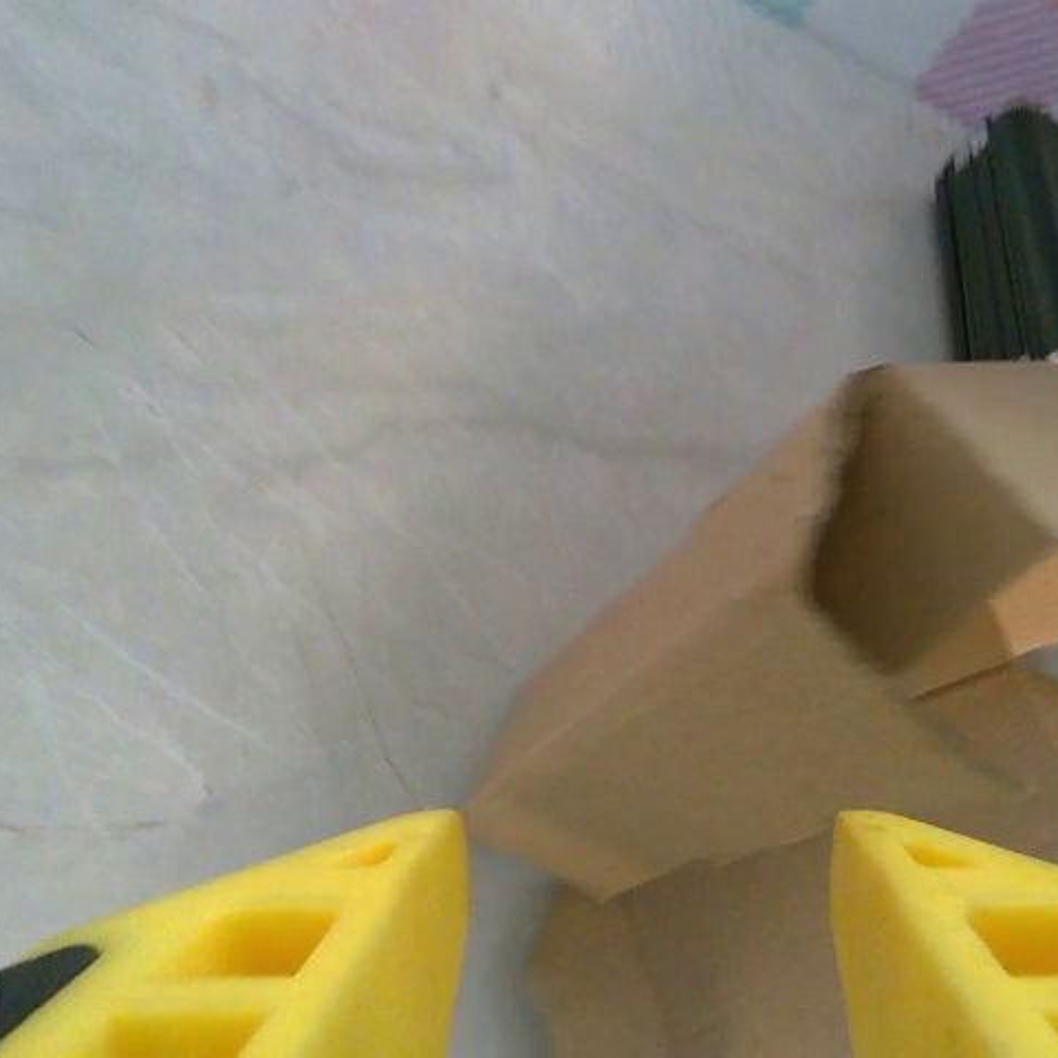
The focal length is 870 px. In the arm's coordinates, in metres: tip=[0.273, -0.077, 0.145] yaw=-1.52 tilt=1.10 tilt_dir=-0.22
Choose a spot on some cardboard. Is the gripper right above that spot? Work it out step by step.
Cardboard: pixel (752, 695)
Going straight down, the gripper lands at: (375, 978)
Error right in the image ≈ 0.027 m
Error up in the image ≈ 0.030 m
Image right, in the arm's axes = (cos(yaw), sin(yaw)) = (cos(-1.52), sin(-1.52)) = (0.051, -0.999)
Image up, in the arm's axes = (-sin(yaw), cos(yaw)) = (0.999, 0.051)
Move = error right × image right + error up × image up = 0.027 × (0.051, -0.999) + 0.030 × (0.999, 0.051) = (0.031, -0.025) m
Target = tip + move = (0.273, -0.077) + (0.031, -0.025) = (0.304, -0.102) m
Length of the move = √(0.031² + (-0.025)²) = 0.040 m
Lined up (within 0.02 m)? 0.040 ≥ 0.02, so no
